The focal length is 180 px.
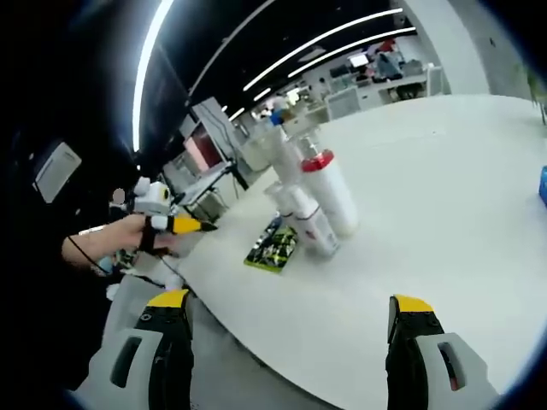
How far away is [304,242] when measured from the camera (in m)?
0.261

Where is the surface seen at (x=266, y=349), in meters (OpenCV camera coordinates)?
(-0.023, 0.172, 0.176)

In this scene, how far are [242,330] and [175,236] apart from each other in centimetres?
23.4

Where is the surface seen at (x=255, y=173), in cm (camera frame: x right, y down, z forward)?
(-67.1, -87.2, 400.0)

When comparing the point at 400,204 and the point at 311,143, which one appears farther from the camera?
the point at 400,204

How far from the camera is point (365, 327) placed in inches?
5.72

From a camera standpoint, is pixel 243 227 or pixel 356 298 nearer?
pixel 356 298

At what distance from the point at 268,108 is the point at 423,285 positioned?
546.7cm

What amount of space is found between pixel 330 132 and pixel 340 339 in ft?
2.835

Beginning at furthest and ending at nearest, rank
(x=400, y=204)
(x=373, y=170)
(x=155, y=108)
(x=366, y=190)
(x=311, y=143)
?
(x=155, y=108) > (x=373, y=170) > (x=366, y=190) > (x=400, y=204) > (x=311, y=143)

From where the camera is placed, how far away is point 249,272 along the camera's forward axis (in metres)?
0.318

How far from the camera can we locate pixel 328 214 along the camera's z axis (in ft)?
0.809

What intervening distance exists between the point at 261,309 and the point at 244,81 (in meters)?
5.620

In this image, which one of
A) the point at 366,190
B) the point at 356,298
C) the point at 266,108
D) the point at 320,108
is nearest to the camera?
the point at 356,298

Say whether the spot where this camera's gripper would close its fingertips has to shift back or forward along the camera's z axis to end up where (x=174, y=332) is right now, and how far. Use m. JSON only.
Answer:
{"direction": "back", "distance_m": 0.069}

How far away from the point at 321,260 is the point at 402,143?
38.3cm

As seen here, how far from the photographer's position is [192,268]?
1.512ft

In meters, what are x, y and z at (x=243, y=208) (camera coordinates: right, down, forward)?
(-0.141, -0.011, 0.602)

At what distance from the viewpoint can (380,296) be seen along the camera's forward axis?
0.163 metres

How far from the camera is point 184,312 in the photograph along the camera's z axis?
3.09 inches

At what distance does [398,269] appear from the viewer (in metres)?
0.174

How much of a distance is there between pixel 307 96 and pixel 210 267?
17.021 ft

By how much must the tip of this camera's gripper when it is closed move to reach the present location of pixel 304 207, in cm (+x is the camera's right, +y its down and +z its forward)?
(1.2, -6.1, 8.2)

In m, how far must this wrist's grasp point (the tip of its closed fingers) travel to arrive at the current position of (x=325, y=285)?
0.107

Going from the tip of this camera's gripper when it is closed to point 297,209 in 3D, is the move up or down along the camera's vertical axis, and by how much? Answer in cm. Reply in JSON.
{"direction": "up", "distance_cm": 5.8}

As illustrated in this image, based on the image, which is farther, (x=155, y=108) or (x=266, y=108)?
(x=266, y=108)

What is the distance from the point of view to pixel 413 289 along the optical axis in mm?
145
